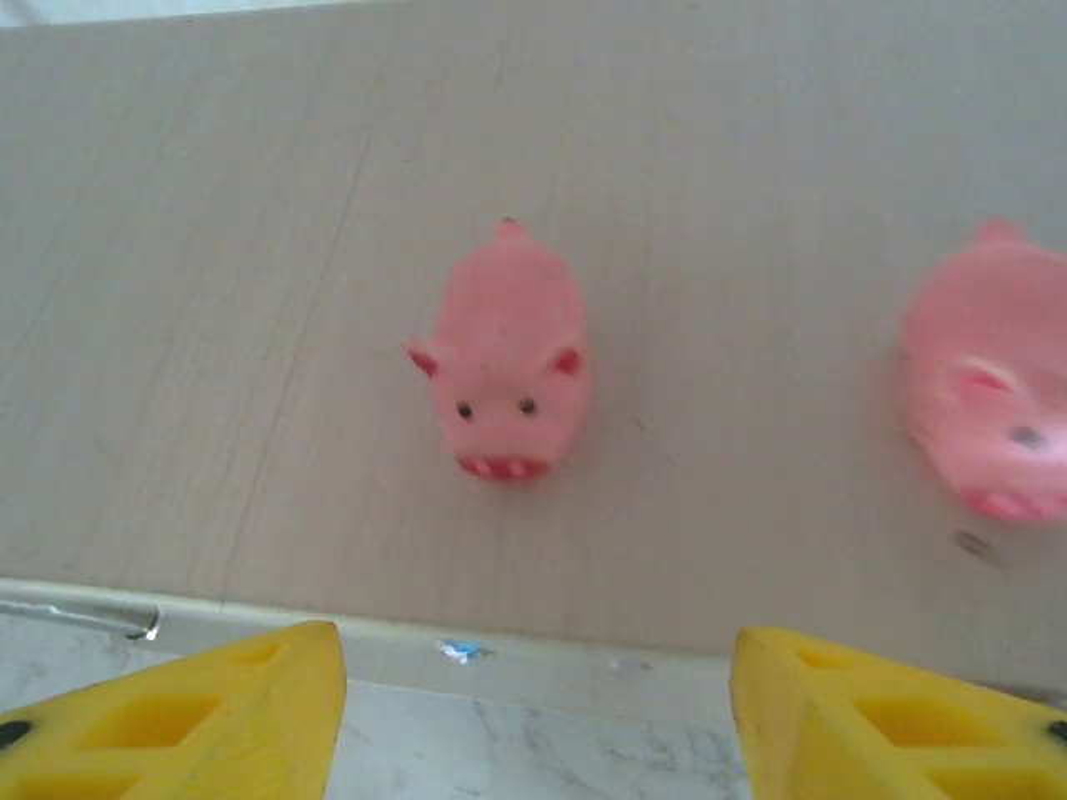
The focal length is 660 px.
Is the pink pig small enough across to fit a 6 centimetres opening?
yep

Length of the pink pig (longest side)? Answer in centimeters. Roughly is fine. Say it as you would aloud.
four centimetres

